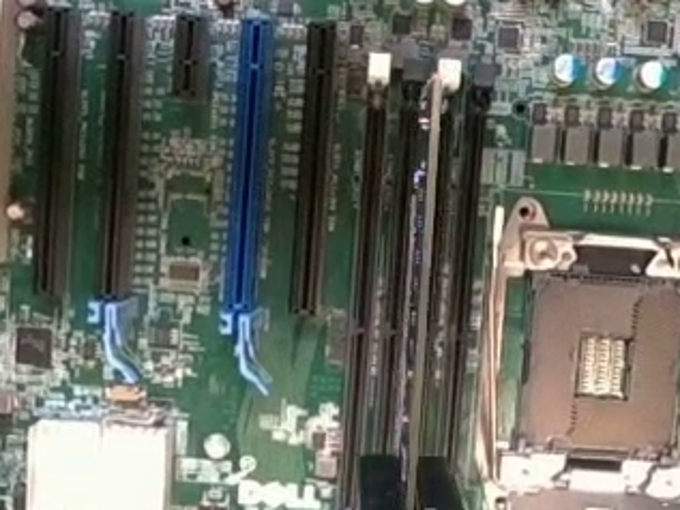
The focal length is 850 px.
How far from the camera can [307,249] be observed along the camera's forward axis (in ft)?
0.860

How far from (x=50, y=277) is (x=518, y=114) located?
0.507 feet

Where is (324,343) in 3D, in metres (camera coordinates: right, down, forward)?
(-0.005, 0.028, 0.272)

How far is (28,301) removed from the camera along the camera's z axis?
0.896 feet

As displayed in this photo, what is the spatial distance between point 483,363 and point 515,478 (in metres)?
0.038

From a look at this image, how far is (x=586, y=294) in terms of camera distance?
0.266 metres

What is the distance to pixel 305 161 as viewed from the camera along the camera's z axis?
0.855 feet

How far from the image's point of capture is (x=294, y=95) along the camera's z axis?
0.873 feet

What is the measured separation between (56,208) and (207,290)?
2.10 inches

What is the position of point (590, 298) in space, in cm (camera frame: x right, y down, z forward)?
(7.9, 1.4, 26.6)

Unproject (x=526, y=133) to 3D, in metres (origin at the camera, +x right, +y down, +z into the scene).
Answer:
(0.059, -0.038, 0.265)

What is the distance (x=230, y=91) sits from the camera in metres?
0.267

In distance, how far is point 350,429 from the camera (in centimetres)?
26.9

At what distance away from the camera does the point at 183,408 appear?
0.274m

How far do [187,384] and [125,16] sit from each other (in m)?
0.118

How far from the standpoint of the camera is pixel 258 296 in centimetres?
27.1

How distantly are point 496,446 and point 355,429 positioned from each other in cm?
4.5

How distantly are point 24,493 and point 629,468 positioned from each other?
0.643ft
